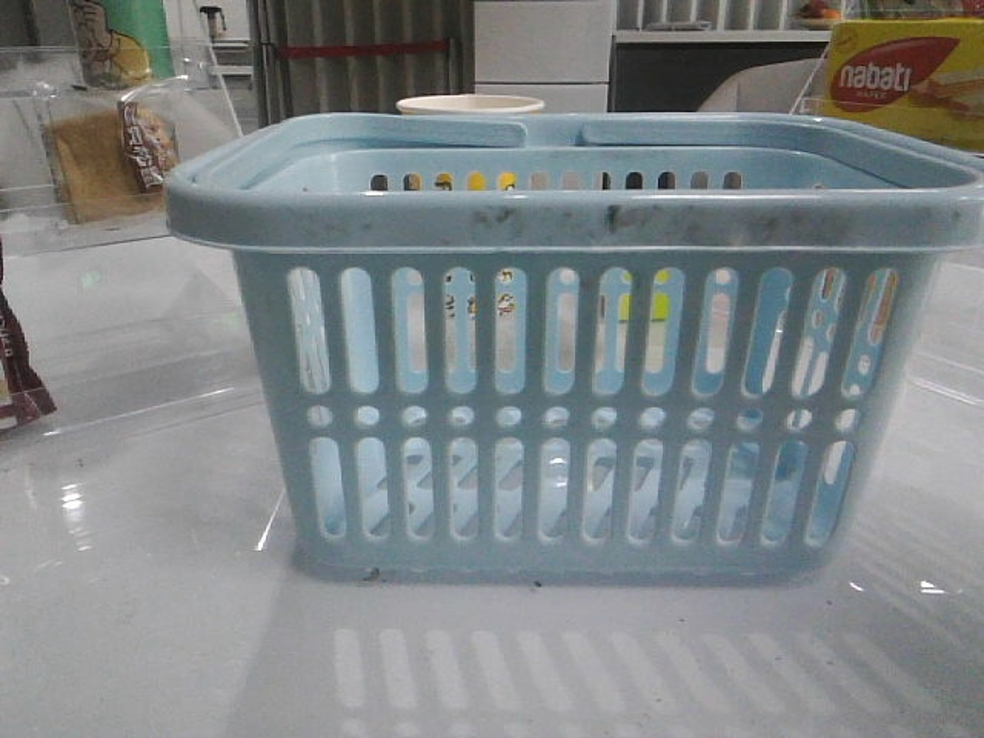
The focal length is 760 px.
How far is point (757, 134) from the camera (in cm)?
44.2
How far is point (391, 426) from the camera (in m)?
0.306
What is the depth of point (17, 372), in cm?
47.0
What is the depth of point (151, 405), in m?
0.508
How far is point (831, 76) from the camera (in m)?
0.646
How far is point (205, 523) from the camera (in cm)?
39.0
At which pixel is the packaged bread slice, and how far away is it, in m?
(113, 140), 0.532 m
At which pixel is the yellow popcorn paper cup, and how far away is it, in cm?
(465, 103), 68.1 cm
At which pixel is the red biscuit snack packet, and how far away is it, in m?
(25, 395), 0.465 m
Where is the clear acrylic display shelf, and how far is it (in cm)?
(123, 339), 61.6 cm
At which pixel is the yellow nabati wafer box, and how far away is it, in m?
(917, 76), 0.589 m
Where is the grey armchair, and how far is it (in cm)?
(786, 85), 165.3 cm
